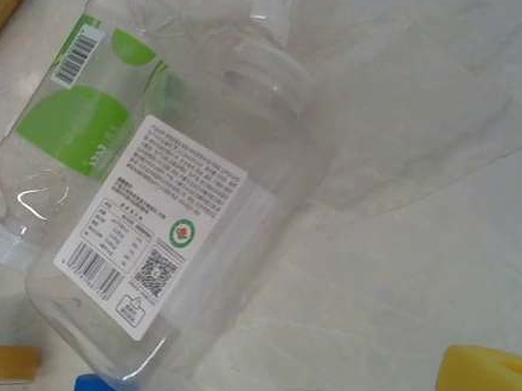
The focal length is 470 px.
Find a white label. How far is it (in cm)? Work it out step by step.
Location: (167, 192)
Opposite edges: (97, 301), (198, 144)
Apparent size = √((198 - 97)² + (301 - 144)²) = 187 px
Physical size ≈ 8.3 cm
Distance = focal length × physical size / apparent size = 470 × 8.3 / 187 = 20.9 cm
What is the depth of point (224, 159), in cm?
19.9
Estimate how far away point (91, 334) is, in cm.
20.3
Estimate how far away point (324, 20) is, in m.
0.253
